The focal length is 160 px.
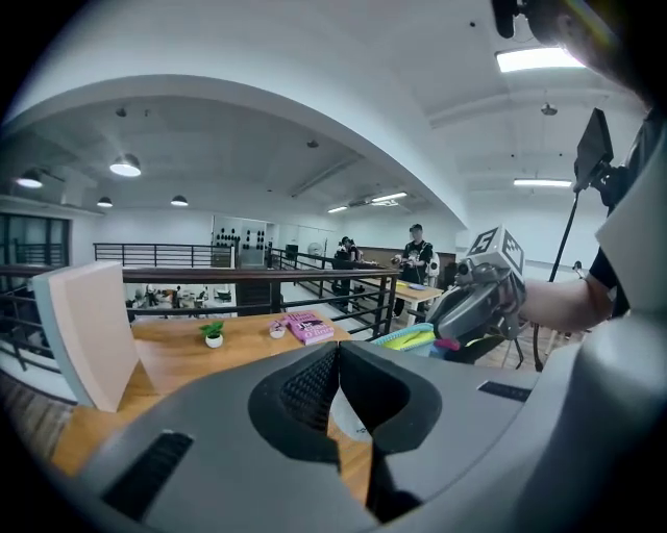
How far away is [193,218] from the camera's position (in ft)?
14.639

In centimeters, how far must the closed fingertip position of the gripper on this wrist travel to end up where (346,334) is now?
69.3

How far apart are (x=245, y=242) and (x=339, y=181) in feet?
16.909

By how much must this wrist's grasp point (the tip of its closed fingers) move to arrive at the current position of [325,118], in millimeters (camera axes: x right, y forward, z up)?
(-76, 802, 1139)

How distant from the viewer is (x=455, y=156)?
2.458 metres

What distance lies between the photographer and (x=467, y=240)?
11.670 ft

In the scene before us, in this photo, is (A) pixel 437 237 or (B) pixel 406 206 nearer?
(A) pixel 437 237

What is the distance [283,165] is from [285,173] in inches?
19.47

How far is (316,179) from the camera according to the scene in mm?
4489

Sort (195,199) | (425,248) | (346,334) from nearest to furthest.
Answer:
(346,334) < (425,248) < (195,199)

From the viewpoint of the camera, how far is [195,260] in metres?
4.736

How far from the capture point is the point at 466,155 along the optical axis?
2.308m

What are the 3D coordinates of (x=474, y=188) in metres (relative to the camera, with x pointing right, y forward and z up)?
(3.787, 3.191, 2.065)

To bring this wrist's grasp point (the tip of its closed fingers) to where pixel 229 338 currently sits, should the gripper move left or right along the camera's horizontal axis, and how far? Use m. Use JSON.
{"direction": "left", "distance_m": 0.441}

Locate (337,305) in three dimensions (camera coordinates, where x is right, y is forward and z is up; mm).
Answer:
(41, 2845, -751)

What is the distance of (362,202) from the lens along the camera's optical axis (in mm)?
5011

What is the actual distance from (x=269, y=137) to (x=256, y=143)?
15.06 inches

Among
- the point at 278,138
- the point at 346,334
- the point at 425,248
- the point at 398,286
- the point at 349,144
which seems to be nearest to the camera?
the point at 346,334

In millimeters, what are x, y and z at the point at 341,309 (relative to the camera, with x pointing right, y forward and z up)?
(112, 2681, -783)

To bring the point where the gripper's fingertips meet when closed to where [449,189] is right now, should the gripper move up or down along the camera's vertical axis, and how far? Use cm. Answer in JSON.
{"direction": "up", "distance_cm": 146.4}

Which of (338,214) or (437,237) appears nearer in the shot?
(437,237)

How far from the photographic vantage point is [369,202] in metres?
4.771

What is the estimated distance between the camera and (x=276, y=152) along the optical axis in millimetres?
3236

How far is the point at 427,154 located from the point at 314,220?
4709 mm

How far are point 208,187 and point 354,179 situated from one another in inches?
194.07

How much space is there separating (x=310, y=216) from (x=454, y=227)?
5017 mm

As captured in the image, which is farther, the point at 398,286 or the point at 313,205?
the point at 313,205
